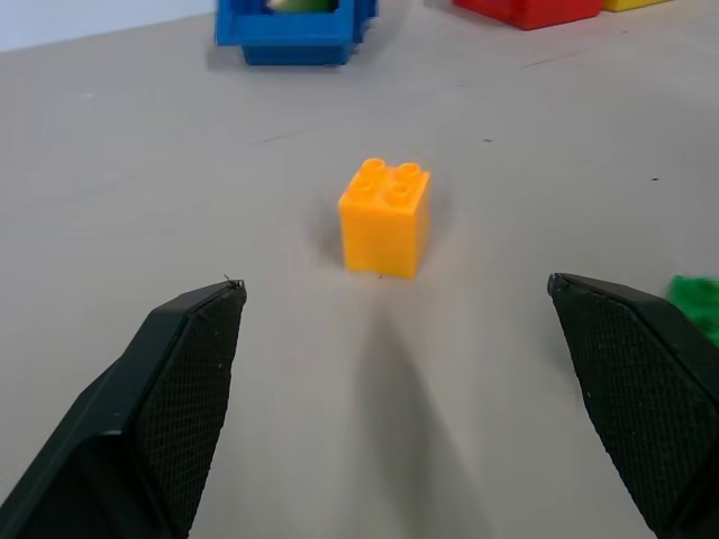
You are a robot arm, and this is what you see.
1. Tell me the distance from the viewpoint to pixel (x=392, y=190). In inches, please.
Estimated at 6.9 in.
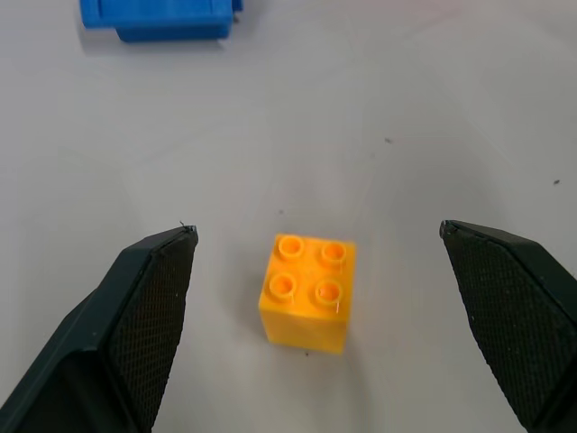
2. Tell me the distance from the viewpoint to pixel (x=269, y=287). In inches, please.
Estimated at 5.0 in.
